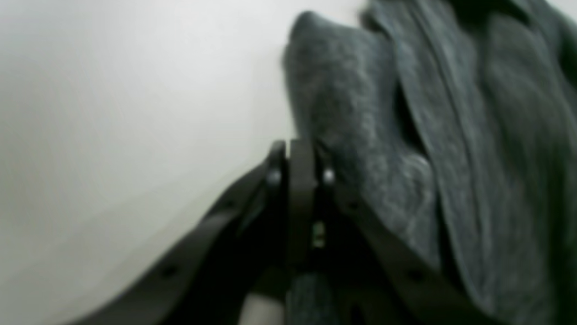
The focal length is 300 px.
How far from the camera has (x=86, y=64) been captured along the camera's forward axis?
111 millimetres

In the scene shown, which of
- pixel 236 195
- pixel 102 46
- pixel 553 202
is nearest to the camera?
pixel 236 195

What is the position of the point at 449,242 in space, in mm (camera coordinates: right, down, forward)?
(70, 35, 127)

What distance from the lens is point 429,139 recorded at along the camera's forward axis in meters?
0.133

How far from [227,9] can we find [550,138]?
165 mm

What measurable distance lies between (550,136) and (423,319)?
14.9 centimetres

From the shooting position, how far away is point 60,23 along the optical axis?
11.0cm

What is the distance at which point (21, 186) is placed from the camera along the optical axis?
10.1 centimetres

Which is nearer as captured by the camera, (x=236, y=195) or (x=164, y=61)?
(x=236, y=195)

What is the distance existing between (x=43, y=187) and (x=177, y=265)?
2.89 inches

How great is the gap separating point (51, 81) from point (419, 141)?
14.6 cm

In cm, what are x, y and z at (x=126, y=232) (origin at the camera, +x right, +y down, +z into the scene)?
(-5.9, 2.5, 10.8)

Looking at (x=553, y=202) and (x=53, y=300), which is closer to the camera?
(x=53, y=300)

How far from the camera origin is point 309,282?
0.105m

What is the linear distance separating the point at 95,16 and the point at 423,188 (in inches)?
5.72

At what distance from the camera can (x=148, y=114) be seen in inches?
4.50

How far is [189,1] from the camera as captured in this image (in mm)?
123

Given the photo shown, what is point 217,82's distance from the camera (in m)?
0.122

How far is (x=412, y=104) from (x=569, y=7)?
0.146 metres

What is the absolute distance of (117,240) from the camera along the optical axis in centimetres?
10.7

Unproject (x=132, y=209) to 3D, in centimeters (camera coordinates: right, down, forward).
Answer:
(-5.7, 1.7, 10.9)

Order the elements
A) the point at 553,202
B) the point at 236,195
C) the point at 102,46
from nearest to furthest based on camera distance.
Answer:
the point at 236,195 < the point at 102,46 < the point at 553,202
